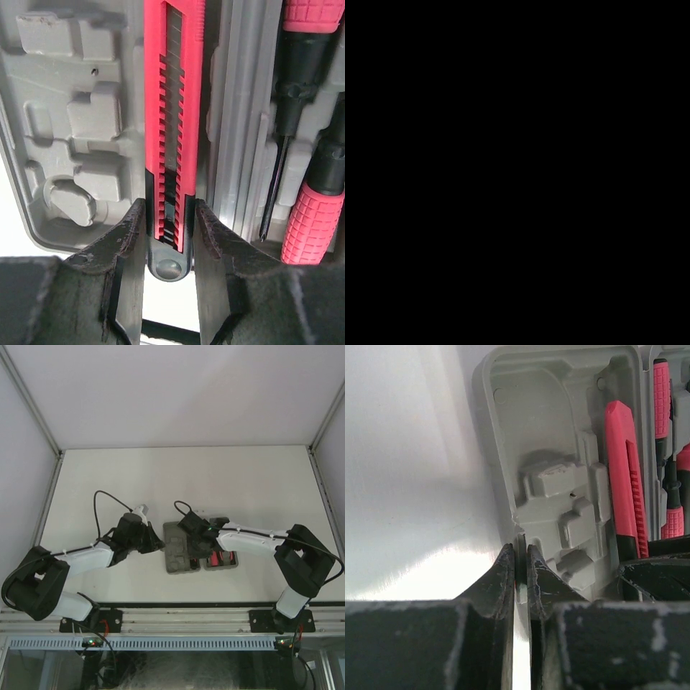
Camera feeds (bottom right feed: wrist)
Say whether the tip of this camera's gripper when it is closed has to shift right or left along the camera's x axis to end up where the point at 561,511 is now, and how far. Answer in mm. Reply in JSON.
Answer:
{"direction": "right", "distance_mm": 27}

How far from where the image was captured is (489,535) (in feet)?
0.563

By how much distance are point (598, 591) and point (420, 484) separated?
6.63 inches

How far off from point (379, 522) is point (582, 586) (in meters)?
0.141

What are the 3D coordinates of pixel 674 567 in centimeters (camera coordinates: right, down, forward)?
(9.9, 3.2, 17.3)

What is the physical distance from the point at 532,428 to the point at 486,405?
4.3 cm

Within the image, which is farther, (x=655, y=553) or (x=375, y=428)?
(x=655, y=553)

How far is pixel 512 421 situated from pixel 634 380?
0.095 m

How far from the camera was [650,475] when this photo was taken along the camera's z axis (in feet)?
0.708

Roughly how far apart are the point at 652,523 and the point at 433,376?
195 millimetres

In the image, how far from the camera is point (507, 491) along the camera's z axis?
147 millimetres

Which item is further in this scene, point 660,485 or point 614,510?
point 660,485

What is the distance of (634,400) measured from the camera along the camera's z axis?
7.54 inches

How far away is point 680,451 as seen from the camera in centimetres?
24.1

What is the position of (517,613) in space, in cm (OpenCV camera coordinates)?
(0.0, 3.0, 8.7)

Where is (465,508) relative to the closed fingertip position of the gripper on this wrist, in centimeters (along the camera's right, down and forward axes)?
(-3.1, -2.4, 1.0)

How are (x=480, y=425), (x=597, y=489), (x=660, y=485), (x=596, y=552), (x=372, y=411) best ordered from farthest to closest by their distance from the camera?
1. (x=660, y=485)
2. (x=596, y=552)
3. (x=597, y=489)
4. (x=480, y=425)
5. (x=372, y=411)

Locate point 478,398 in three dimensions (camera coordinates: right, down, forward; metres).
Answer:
(-0.019, -0.059, 0.139)

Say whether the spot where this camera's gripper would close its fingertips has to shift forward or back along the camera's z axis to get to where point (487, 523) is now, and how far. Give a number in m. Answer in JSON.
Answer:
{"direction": "forward", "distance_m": 0.020}

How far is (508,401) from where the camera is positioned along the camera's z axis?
0.514 ft

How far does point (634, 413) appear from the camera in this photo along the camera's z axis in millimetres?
195

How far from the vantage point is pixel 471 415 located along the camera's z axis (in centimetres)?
15.1

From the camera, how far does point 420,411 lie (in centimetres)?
13.7

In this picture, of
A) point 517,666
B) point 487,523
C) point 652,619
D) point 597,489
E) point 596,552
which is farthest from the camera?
point 596,552

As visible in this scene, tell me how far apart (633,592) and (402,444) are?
19.0cm

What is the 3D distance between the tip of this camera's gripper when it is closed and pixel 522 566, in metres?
0.038

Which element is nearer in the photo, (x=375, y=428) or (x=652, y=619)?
(x=652, y=619)
